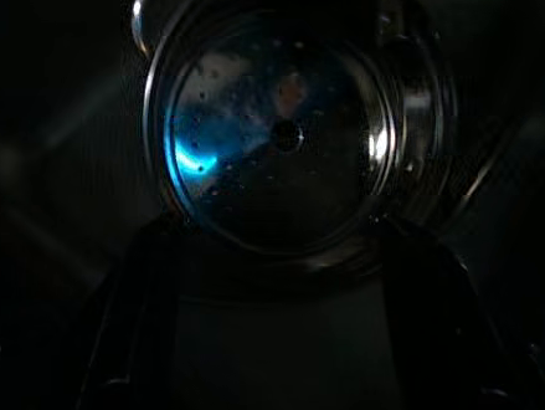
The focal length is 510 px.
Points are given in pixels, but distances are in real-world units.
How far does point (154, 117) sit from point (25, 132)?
0.264m

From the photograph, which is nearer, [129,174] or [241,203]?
[241,203]

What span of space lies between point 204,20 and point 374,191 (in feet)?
0.261

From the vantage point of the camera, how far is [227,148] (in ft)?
0.534

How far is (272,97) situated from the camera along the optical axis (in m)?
0.170

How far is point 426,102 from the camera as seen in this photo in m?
0.174

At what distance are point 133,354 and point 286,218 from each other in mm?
94

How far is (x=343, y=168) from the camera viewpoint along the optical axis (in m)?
0.169

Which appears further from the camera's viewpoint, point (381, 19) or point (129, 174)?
point (129, 174)

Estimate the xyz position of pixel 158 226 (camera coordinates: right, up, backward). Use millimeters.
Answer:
(-24, -5, -106)

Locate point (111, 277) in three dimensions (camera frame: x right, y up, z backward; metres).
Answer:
(-0.028, -0.012, -0.086)

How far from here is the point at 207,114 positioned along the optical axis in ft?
0.539

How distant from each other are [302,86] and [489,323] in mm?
113

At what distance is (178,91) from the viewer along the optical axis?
16.4 cm

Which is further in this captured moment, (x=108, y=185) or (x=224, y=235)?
(x=108, y=185)

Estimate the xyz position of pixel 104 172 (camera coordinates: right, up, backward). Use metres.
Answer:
(-0.132, 0.026, -0.392)

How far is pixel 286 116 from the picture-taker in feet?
0.558

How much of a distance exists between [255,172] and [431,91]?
67 millimetres

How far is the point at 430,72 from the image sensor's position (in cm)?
17.3

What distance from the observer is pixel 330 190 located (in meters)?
0.165
